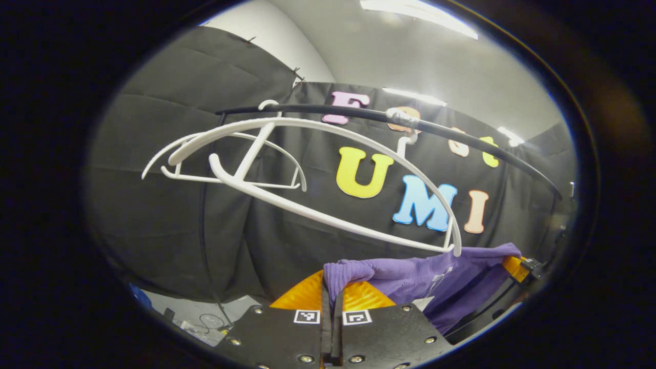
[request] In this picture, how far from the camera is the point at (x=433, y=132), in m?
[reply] roughly 0.187m
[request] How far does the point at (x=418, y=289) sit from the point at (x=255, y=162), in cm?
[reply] roughly 105.9cm
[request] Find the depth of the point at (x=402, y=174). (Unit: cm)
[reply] roughly 91.5cm
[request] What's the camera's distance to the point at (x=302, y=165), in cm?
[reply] roughly 102.3cm
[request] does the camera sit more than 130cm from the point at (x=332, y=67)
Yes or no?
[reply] yes
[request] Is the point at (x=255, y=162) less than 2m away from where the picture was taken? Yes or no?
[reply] yes
